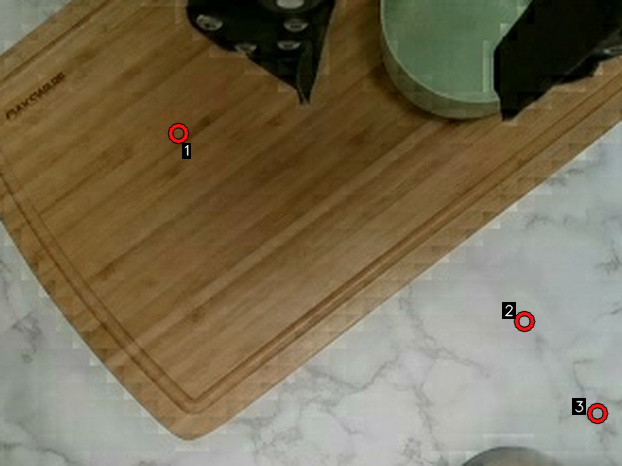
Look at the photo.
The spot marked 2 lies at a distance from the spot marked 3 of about 7.2 cm.
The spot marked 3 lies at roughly 43.3 cm from the camera.
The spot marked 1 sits 44.5 cm from the camera.
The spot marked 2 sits 43.9 cm from the camera.
